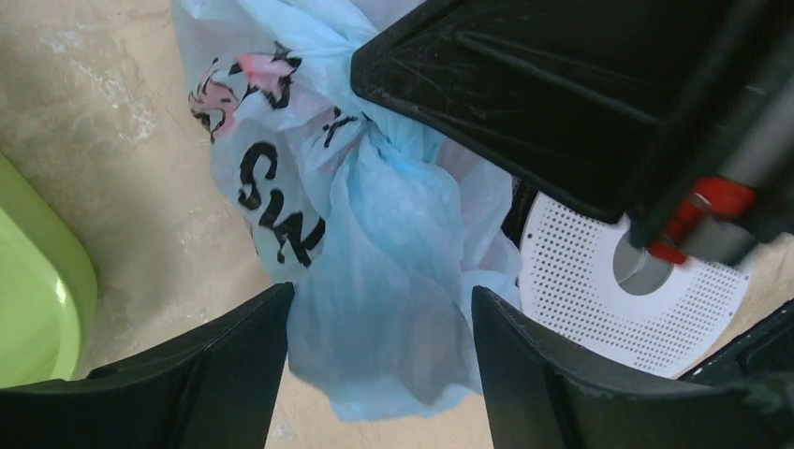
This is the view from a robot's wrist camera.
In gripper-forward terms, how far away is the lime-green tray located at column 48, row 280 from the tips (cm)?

about 2.3 cm

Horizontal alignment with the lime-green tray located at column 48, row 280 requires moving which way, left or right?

left

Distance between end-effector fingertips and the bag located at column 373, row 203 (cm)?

about 3.8 cm

